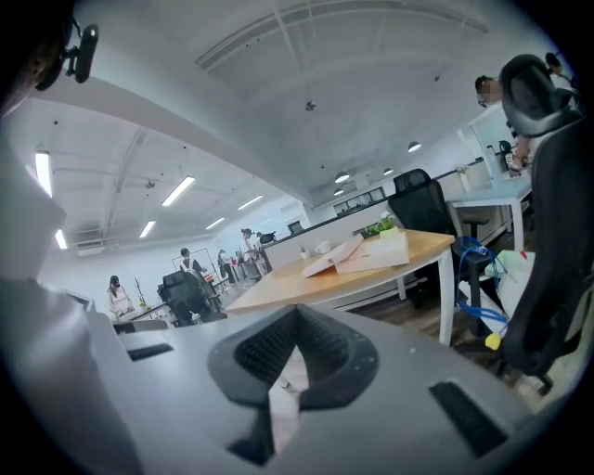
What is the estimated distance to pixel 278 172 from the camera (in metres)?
2.822

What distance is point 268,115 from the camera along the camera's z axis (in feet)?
7.682

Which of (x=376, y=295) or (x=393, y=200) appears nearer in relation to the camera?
(x=393, y=200)

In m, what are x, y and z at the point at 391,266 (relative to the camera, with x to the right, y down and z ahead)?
(0.369, 0.128, 0.477)

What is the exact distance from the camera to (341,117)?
9.670 ft

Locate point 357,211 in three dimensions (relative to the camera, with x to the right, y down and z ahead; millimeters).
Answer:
(562, -210, 1214)

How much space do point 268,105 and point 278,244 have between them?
2.688 meters

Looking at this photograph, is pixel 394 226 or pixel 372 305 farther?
pixel 372 305

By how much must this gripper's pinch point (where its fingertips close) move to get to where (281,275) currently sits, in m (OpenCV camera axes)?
(-0.107, 0.262, 0.934)

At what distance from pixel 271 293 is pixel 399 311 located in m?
1.188

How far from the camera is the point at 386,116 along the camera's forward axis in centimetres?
303.9

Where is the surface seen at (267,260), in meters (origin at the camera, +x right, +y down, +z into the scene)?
(-0.317, 0.290, 1.504)

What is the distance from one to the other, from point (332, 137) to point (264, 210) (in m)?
3.895

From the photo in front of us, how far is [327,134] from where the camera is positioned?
11.529ft

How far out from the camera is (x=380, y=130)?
367.2 cm

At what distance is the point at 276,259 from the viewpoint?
1448mm

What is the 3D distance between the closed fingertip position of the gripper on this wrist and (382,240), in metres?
0.682

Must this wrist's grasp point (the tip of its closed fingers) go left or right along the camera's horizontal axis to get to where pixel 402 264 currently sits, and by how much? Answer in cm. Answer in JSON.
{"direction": "right", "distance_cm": 41.6}

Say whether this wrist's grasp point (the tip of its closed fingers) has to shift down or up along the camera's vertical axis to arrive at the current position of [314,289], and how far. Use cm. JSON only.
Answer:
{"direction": "down", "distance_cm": 18.7}

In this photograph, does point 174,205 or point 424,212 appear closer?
point 424,212

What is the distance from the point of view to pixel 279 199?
578.4cm

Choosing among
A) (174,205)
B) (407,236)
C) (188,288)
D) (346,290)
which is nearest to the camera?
(346,290)

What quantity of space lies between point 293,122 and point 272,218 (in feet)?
12.521

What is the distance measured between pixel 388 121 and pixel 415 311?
207.21 inches

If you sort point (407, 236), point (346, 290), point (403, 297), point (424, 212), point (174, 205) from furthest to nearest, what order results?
point (174, 205) > point (403, 297) > point (424, 212) > point (407, 236) > point (346, 290)

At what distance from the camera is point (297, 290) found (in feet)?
2.054

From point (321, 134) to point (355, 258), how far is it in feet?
13.653
